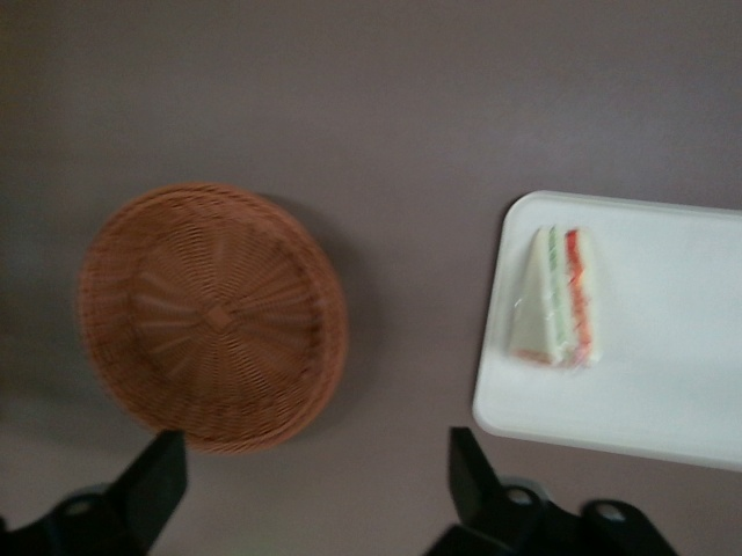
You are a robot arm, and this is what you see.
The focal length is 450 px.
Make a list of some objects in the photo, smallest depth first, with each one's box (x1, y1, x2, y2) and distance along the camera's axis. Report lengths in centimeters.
- white tray: [473, 192, 742, 470], 47.2 cm
- brown wicker basket: [79, 183, 348, 453], 50.1 cm

